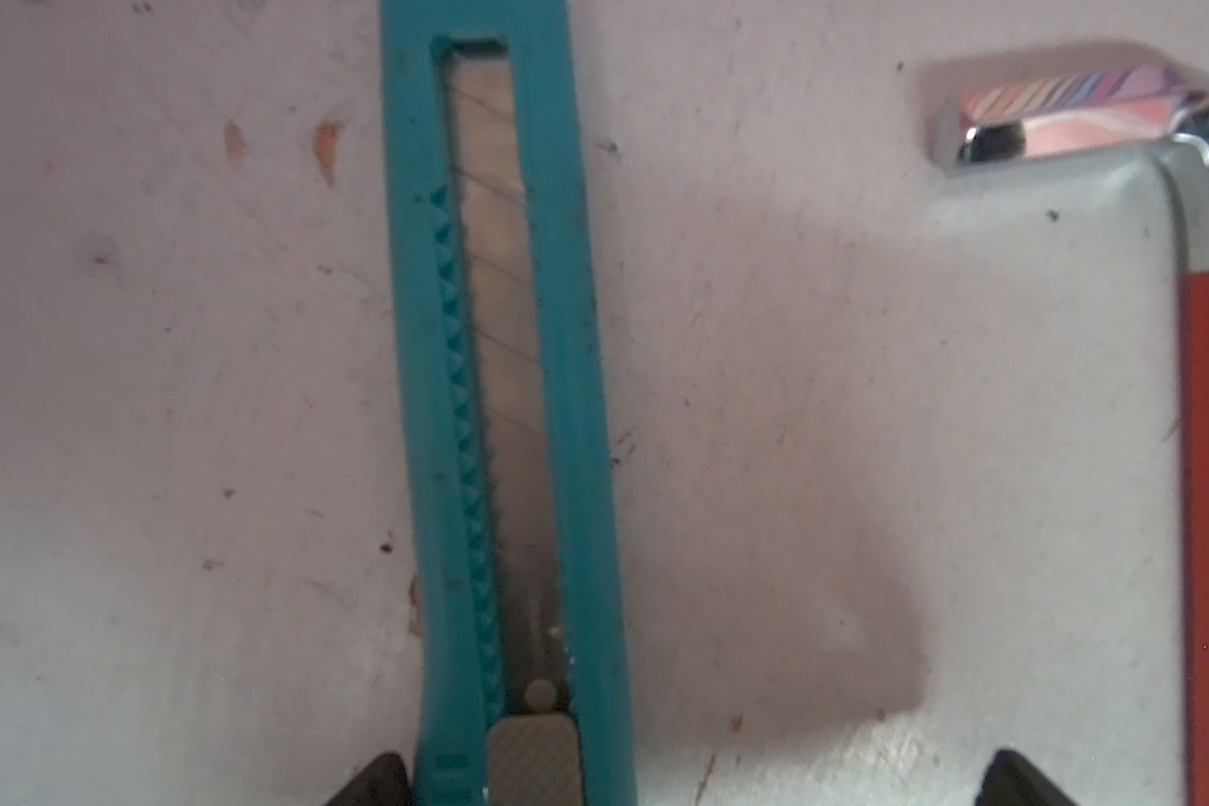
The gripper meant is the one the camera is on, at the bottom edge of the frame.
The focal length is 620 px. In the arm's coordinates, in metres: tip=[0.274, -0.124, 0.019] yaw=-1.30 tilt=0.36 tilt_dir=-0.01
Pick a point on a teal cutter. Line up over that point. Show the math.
Teal cutter: at (508, 379)
Going straight down, the gripper lands at: (676, 747)
Offset right in the image ≈ -0.025 m
Offset up in the image ≈ 0.059 m
Image right, in the arm's axes = (cos(yaw), sin(yaw)) = (cos(-1.30), sin(-1.30)) = (0.267, -0.964)
Image up, in the arm's axes = (-sin(yaw), cos(yaw)) = (0.964, 0.267)
Move = offset right × image right + offset up × image up = -0.025 × (0.267, -0.964) + 0.059 × (0.964, 0.267) = (0.050, 0.040) m
Target = tip + move = (0.274, -0.124) + (0.050, 0.040) = (0.324, -0.084) m
Distance to move = √(0.050² + 0.040²) = 0.064 m
Lined up to begin with (within 0.02 m)? 0.064 ≥ 0.02, so no
